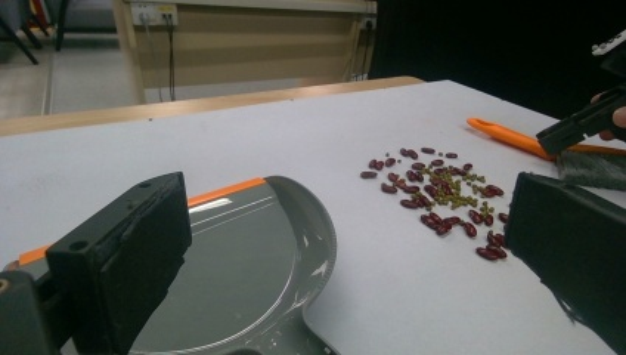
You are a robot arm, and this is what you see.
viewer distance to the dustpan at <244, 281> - 0.198 metres
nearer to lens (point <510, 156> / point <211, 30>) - point <510, 156>
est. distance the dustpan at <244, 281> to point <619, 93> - 0.437 metres
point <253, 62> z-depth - 1.608 metres
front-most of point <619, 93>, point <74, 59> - point <619, 93>
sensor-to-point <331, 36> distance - 1.760 metres
